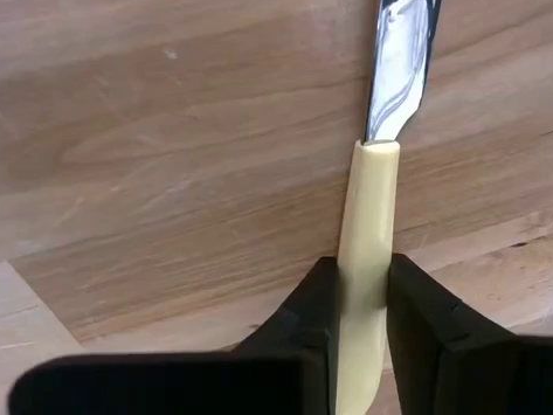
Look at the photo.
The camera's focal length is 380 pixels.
1. Teleop question: on the wrist feed, do I drive up or down to aim at the cream-handled knife near 366,247?
Up.
